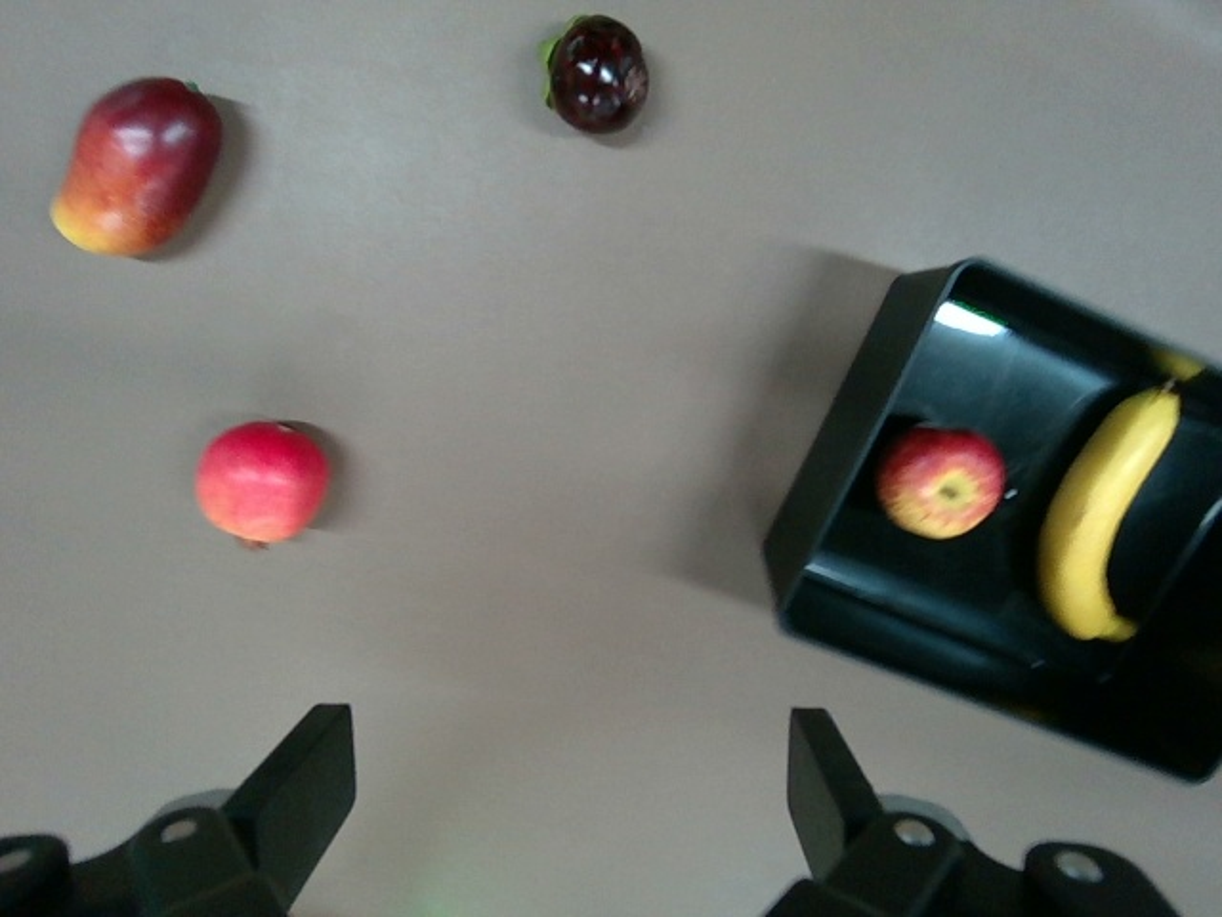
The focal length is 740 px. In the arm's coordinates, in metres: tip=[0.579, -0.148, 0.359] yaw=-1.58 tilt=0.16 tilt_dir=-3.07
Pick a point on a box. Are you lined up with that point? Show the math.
Box: pixel (974, 348)
Where the gripper would land: (595, 428)
Error right in the image ≈ 0.263 m
Error up in the image ≈ 0.050 m
Image right, in the arm's axes = (cos(yaw), sin(yaw)) = (cos(-1.58), sin(-1.58)) = (-0.009, -1.000)
Image up, in the arm's axes = (-sin(yaw), cos(yaw)) = (1.000, -0.009)
Move = error right × image right + error up × image up = 0.263 × (-0.009, -1.000) + 0.050 × (1.000, -0.009) = (0.048, -0.263) m
Target = tip + move = (0.579, -0.148) + (0.048, -0.263) = (0.627, -0.411) m
Distance to move = √(0.048² + (-0.263)²) = 0.267 m
Lined up (within 0.02 m)? 0.267 ≥ 0.02, so no
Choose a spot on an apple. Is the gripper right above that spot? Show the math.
Apple: pixel (940, 478)
Where the gripper would land: (595, 428)
Error right in the image ≈ 0.217 m
Error up in the image ≈ -0.024 m
Image right, in the arm's axes = (cos(yaw), sin(yaw)) = (cos(-1.58), sin(-1.58)) = (-0.009, -1.000)
Image up, in the arm's axes = (-sin(yaw), cos(yaw)) = (1.000, -0.009)
Move = error right × image right + error up × image up = 0.217 × (-0.009, -1.000) + (-0.024) × (1.000, -0.009) = (-0.026, -0.217) m
Target = tip + move = (0.579, -0.148) + (-0.026, -0.217) = (0.553, -0.365) m
Distance to move = √((-0.026)² + (-0.217)²) = 0.219 m
Lined up (within 0.02 m)? 0.219 ≥ 0.02, so no
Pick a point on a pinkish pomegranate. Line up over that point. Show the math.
Pinkish pomegranate: pixel (260, 478)
Where the gripper would land: (595, 428)
Error right in the image ≈ -0.209 m
Error up in the image ≈ -0.015 m
Image right, in the arm's axes = (cos(yaw), sin(yaw)) = (cos(-1.58), sin(-1.58)) = (-0.009, -1.000)
Image up, in the arm's axes = (-sin(yaw), cos(yaw)) = (1.000, -0.009)
Move = error right × image right + error up × image up = -0.209 × (-0.009, -1.000) + (-0.015) × (1.000, -0.009) = (-0.013, 0.209) m
Target = tip + move = (0.579, -0.148) + (-0.013, 0.209) = (0.566, 0.061) m
Distance to move = √((-0.013)² + 0.209²) = 0.209 m
Lined up before moving (within 0.02 m)? 0.209 ≥ 0.02, so no
